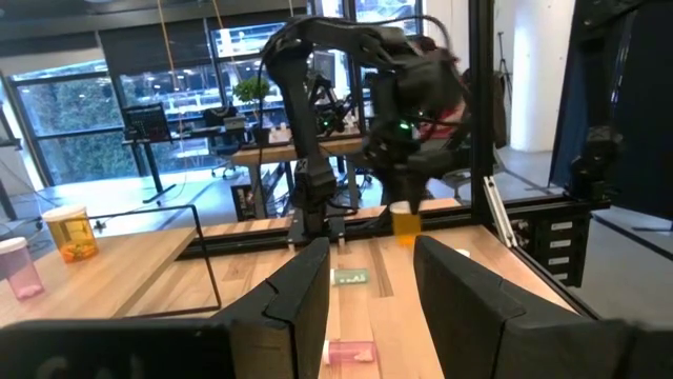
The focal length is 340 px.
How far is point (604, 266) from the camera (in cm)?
200.1
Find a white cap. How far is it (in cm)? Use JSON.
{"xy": [64, 212], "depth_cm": 41.9}
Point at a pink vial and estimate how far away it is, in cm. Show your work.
Position in the image: (17, 268)
Endpoints: (7, 240), (27, 297)
Apparent size = sqrt((27 - 7)^2 + (297 - 240)^2) = 60 px
Physical size: about 6.4 cm
Depth = focal length * physical size / apparent size = 340 * 6.4 / 60 = 36.3 cm
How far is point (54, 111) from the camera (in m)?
4.068
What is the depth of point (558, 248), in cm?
74.9
